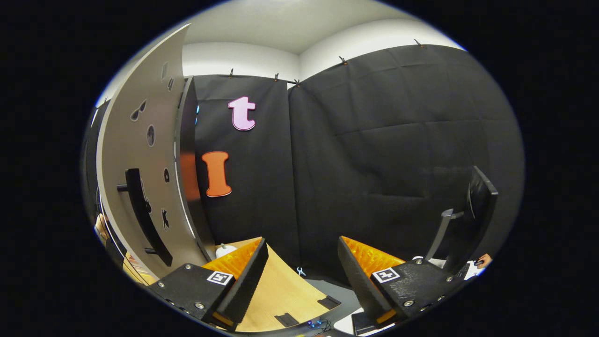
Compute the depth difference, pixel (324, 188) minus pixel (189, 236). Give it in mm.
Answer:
651 mm more distance.
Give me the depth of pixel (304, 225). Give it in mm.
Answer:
Its depth is about 1222 mm.
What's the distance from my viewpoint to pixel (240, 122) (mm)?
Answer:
It's 1009 mm away.
